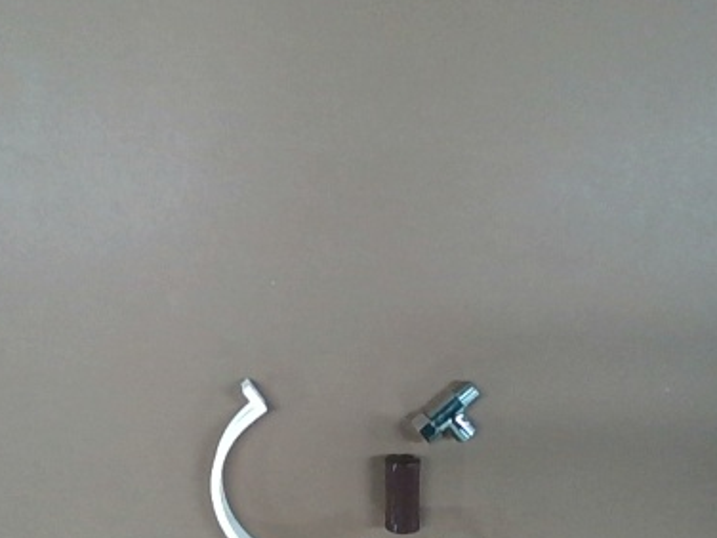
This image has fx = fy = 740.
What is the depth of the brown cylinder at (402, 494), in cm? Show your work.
Physical size ≈ 6.5 cm
Edges: (402, 455), (402, 533)
Apparent size = 533 - 455 = 78 px
Distance = focal length × physical size / apparent size = 740 × 6.5 / 78 = 61.7 cm
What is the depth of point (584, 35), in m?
0.581
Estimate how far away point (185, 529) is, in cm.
63.8
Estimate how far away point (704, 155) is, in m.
0.594
